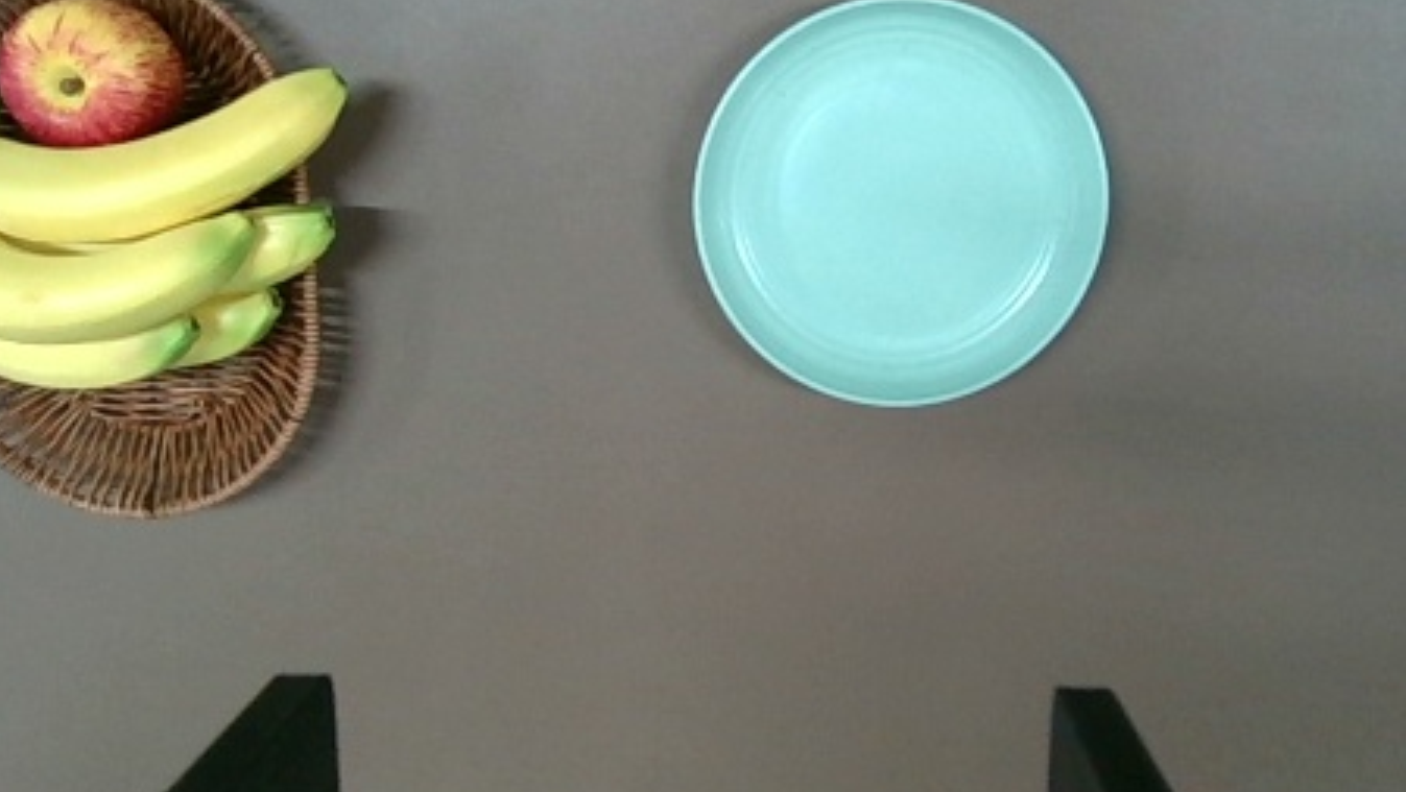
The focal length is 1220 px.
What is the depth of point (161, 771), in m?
0.682
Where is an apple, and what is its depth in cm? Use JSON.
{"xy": [86, 70], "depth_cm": 53.1}
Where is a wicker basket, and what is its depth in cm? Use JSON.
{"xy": [133, 439], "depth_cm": 63.1}
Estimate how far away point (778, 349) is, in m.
0.602
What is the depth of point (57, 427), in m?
0.624
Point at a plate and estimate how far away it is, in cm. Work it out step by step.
Location: (906, 198)
Opposite edges: (693, 200), (1110, 200)
Apparent size = 1110 - 693 = 417 px
Physical size ≈ 20.0 cm
Distance = focal length × physical size / apparent size = 1220 × 20.0 / 417 = 58.5 cm
